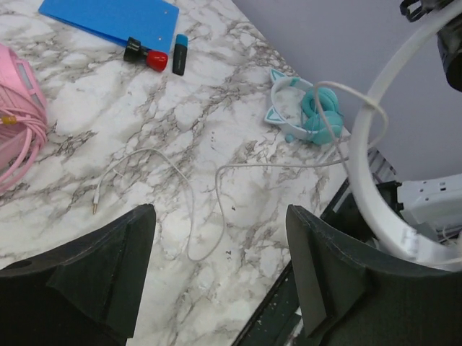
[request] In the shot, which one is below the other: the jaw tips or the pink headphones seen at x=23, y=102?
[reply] the jaw tips
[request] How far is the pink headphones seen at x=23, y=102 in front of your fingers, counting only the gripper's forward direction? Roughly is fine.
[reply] 20 cm
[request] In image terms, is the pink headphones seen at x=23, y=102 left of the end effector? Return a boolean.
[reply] true
